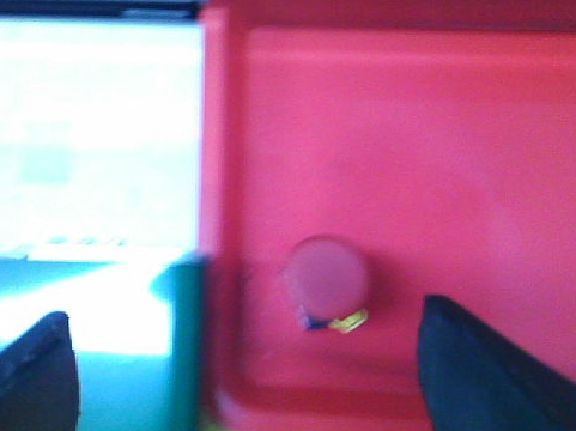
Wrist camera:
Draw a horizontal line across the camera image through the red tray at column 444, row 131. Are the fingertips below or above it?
below
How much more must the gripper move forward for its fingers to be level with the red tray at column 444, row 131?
9.4 in
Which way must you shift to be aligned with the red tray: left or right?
right
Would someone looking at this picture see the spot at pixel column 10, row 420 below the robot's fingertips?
yes
